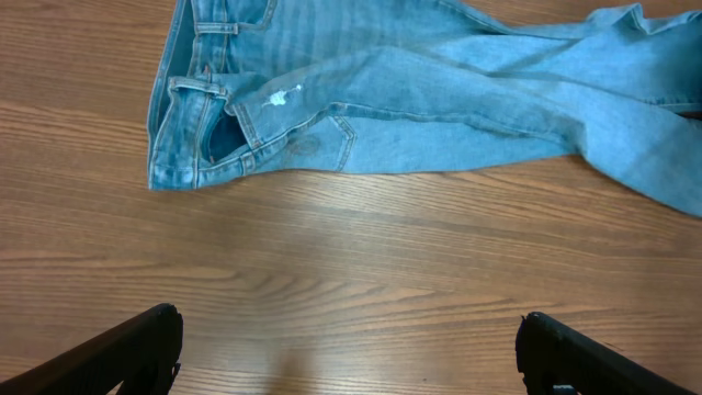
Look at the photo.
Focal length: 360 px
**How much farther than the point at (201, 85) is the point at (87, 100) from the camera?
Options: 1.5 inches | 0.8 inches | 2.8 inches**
2.8 inches

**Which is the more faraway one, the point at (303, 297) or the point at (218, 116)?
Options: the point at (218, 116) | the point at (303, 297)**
the point at (303, 297)

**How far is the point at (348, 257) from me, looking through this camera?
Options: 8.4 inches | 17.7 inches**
17.7 inches

